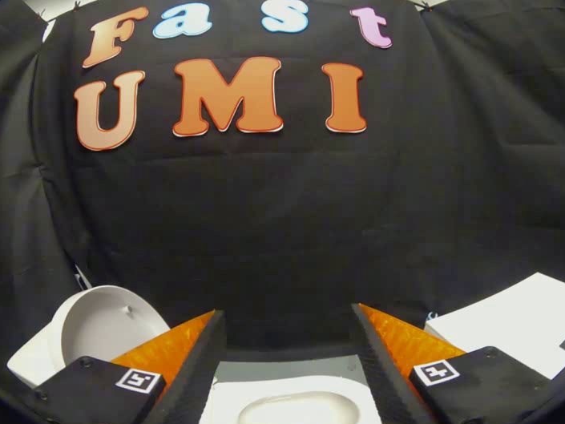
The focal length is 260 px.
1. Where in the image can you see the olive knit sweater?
There isn't an olive knit sweater in this view.
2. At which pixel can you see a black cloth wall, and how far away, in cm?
<279, 231>, 93 cm
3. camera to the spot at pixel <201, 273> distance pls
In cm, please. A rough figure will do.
approx. 96 cm
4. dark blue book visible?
no
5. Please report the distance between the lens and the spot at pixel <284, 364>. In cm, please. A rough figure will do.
approx. 113 cm
